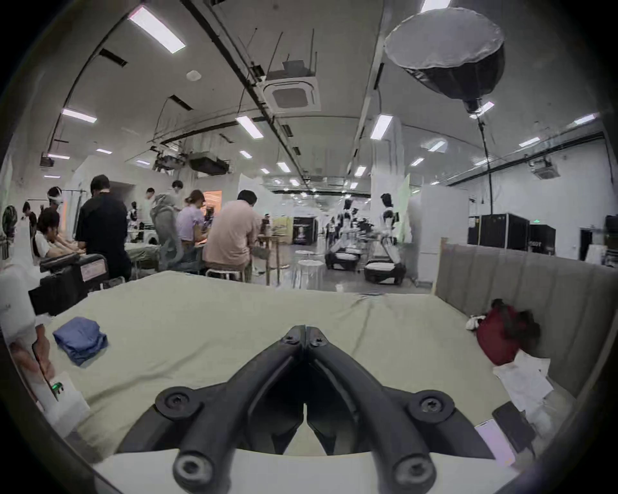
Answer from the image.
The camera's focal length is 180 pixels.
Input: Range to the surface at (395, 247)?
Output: 2.93 metres
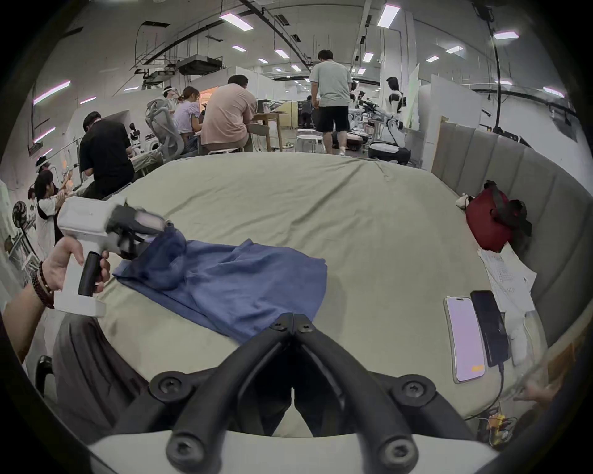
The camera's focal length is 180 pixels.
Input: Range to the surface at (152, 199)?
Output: 0.55 metres
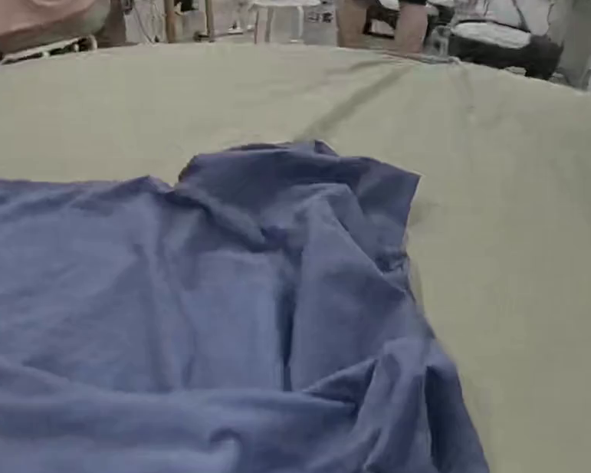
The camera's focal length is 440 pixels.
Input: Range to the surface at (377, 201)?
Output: 0.33 metres
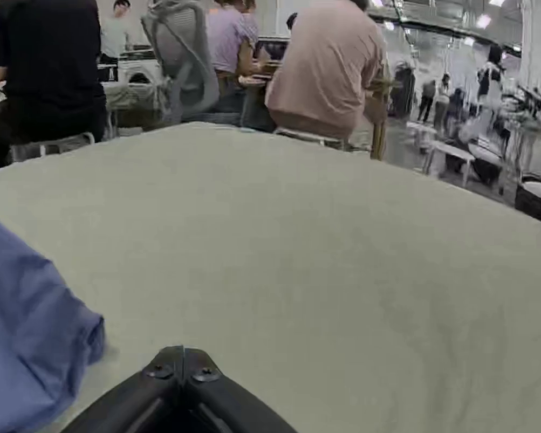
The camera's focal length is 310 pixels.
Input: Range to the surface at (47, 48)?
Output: 0.72 metres
